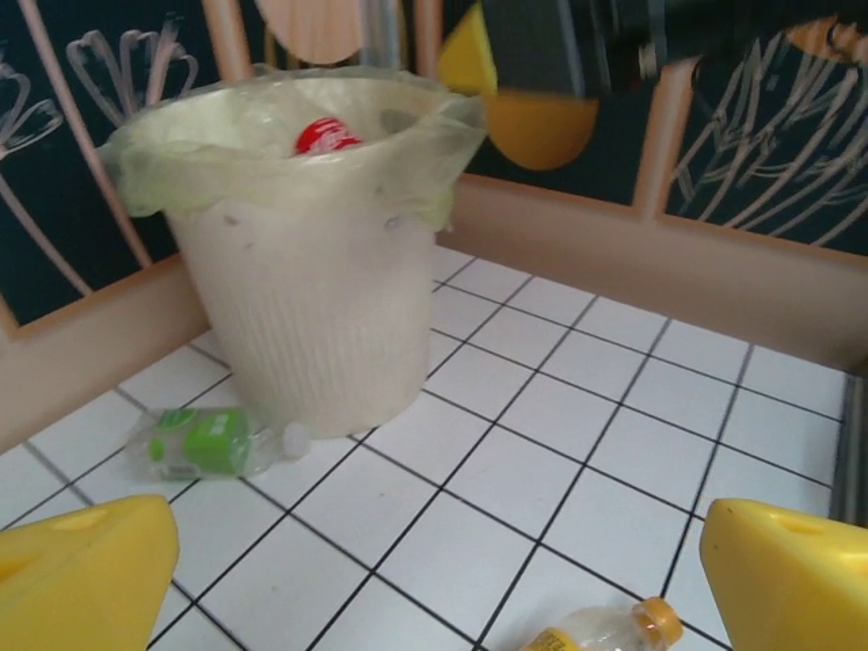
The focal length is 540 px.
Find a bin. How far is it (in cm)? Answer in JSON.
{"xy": [312, 312], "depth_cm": 44.6}
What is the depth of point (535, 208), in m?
0.82
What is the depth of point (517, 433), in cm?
55.4
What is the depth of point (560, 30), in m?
0.21
